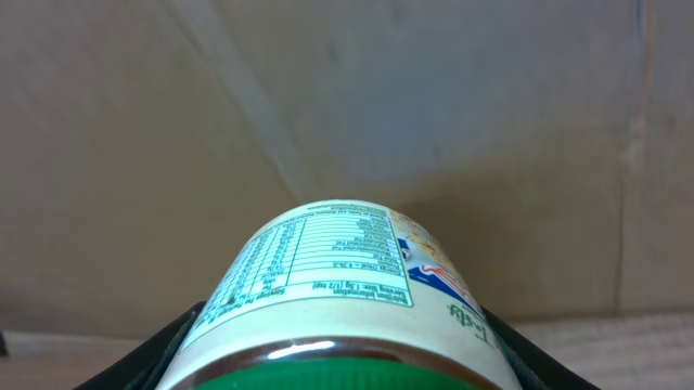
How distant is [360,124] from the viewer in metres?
0.150

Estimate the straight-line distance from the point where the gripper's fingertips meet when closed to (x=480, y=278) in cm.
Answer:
13.1

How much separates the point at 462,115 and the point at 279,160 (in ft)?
0.282

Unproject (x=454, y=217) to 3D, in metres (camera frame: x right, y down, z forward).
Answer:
(0.055, 0.012, 0.174)

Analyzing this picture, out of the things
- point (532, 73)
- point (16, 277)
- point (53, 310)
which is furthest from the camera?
point (53, 310)

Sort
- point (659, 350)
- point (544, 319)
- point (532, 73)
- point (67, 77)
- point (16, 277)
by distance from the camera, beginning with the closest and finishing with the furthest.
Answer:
point (532, 73)
point (67, 77)
point (659, 350)
point (544, 319)
point (16, 277)

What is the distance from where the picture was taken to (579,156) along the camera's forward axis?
5.60 inches

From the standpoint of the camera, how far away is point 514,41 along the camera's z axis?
4.72 inches

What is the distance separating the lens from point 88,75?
0.156 metres

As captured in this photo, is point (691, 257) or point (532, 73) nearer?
point (532, 73)

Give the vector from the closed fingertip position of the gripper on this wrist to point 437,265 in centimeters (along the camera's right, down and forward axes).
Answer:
(2.1, -1.9, -1.7)

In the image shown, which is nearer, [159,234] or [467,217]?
[467,217]

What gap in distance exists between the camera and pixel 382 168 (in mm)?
164

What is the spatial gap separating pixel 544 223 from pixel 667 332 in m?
0.096

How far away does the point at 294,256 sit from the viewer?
7.5 cm

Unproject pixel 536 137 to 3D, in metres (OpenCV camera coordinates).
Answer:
(0.077, -0.023, 0.140)

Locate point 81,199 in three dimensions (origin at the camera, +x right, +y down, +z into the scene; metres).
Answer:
(-0.163, 0.004, 0.217)

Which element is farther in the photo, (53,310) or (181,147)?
(53,310)

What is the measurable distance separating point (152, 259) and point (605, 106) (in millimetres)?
273

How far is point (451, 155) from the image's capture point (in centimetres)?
15.2

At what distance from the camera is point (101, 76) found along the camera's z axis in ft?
0.509

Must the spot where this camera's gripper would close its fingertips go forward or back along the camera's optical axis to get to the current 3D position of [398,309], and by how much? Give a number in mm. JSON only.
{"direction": "back", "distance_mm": 34}

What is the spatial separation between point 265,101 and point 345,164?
46 millimetres

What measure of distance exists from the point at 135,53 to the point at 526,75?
0.508ft

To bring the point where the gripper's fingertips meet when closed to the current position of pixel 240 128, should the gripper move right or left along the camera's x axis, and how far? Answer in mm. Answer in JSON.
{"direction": "left", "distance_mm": 48}

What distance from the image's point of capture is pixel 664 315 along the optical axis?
18.9 centimetres

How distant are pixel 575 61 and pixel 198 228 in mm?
205
